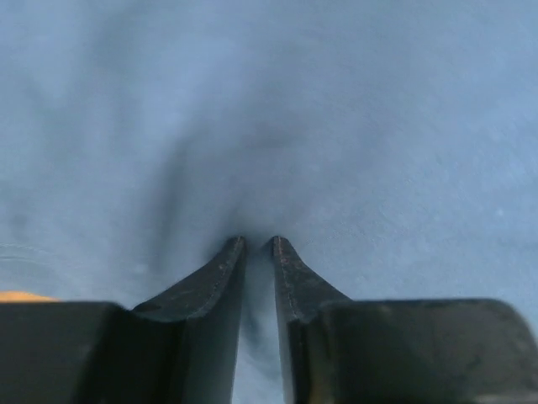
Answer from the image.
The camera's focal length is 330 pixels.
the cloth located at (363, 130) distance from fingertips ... 6.6 cm.
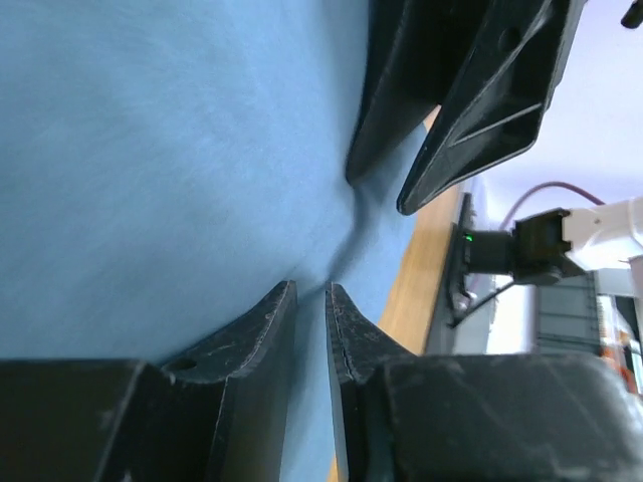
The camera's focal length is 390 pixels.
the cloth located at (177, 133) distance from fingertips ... 7.2 cm.
